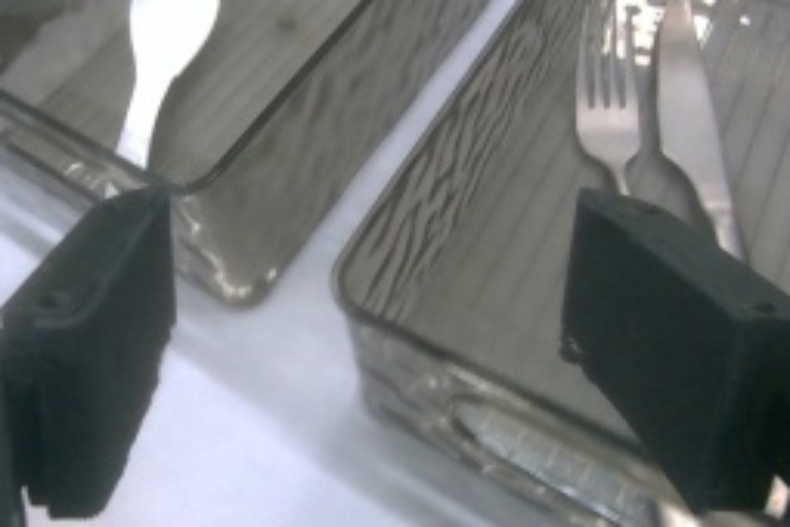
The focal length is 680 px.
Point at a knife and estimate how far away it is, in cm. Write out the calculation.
Location: (695, 110)
Endpoints: (661, 134), (713, 124)
Size in pixels = √((713 − 661)² + (134 − 124)²) = 53 px
Actual size ≈ 2.0 cm
Depth = focal length × actual size ÷ size in pixels = 680 × 2.0 ÷ 53 = 25.7 cm
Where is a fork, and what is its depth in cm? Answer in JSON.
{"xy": [602, 110], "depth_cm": 27.0}
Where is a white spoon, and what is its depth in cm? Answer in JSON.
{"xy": [165, 32], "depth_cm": 30.3}
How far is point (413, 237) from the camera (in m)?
0.200
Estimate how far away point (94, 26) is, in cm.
31.8
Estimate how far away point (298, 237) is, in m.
0.241
